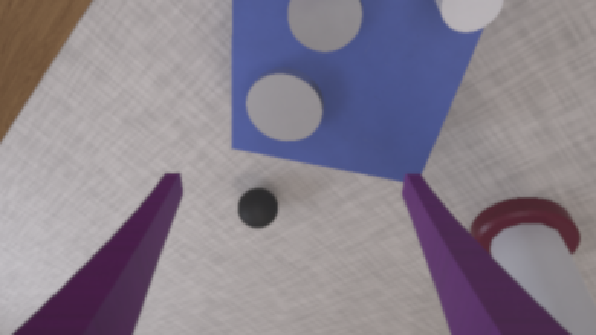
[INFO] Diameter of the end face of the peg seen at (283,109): 53 millimeters
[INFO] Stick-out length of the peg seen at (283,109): 10 millimeters
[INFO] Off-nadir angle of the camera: 41°
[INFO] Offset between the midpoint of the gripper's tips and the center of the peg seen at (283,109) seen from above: 48 millimeters
